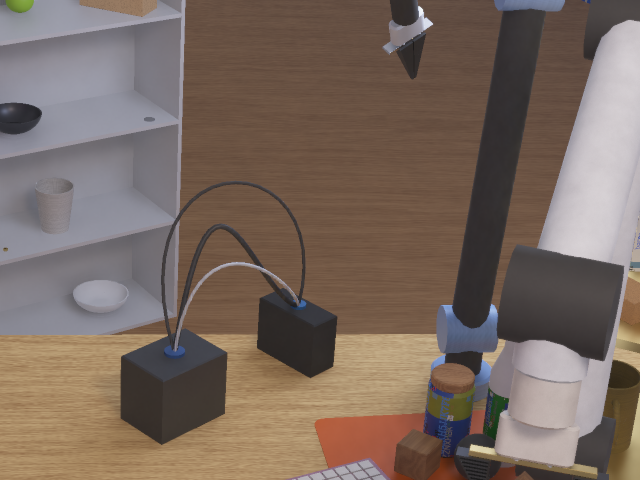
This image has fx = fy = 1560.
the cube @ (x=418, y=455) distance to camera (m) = 2.14
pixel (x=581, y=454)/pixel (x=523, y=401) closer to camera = pixel (x=523, y=401)
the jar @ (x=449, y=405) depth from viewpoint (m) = 2.17
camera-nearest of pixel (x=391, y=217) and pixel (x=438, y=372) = pixel (x=438, y=372)
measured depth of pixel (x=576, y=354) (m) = 1.52
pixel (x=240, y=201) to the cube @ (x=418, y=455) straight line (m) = 2.34
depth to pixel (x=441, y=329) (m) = 2.34
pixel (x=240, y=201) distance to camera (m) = 4.42
